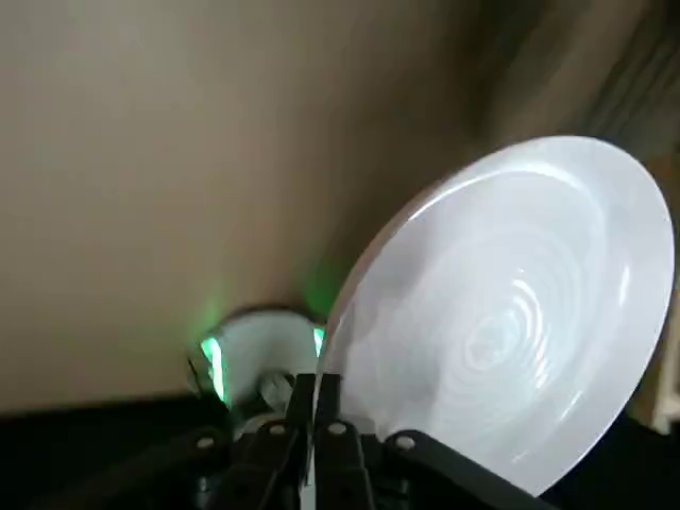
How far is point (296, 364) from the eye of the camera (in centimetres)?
55.7

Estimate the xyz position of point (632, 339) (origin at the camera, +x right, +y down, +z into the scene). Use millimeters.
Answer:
(140, 38, 196)

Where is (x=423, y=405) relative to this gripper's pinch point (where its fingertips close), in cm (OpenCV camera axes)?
(4.4, 1.3, 2.5)

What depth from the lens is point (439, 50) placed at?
1.099ft

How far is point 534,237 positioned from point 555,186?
0.076ft

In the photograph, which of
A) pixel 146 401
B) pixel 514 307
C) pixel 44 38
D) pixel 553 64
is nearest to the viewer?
pixel 514 307

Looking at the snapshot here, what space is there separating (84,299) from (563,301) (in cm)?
50.2

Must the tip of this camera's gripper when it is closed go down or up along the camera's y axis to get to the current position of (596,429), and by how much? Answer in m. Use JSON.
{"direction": "down", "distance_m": 0.034}

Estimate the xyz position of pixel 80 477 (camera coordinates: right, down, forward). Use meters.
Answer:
(-0.415, 0.344, 0.647)

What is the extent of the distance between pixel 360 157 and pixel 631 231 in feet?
0.891

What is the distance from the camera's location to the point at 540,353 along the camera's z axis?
197 mm

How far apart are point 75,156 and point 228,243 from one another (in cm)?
16.8

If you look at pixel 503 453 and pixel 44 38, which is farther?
pixel 44 38

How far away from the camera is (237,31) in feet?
0.961

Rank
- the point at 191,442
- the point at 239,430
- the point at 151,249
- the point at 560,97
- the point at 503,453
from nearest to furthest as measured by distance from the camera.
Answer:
the point at 191,442, the point at 503,453, the point at 560,97, the point at 151,249, the point at 239,430

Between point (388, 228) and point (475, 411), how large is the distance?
10.5cm

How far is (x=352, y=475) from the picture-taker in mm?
82

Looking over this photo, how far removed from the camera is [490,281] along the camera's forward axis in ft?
0.565

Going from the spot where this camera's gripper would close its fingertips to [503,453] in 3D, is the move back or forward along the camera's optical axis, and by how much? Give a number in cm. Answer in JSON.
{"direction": "forward", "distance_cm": 5.1}

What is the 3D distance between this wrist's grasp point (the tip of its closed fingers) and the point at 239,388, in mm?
423

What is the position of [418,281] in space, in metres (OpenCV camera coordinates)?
(0.029, 0.008, 0.159)

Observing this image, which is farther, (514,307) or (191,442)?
(514,307)

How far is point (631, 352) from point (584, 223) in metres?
0.077

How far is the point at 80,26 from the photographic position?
271mm

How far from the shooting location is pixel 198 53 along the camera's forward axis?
0.983 ft

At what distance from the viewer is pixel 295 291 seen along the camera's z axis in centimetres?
55.7

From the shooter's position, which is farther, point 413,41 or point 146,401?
point 146,401
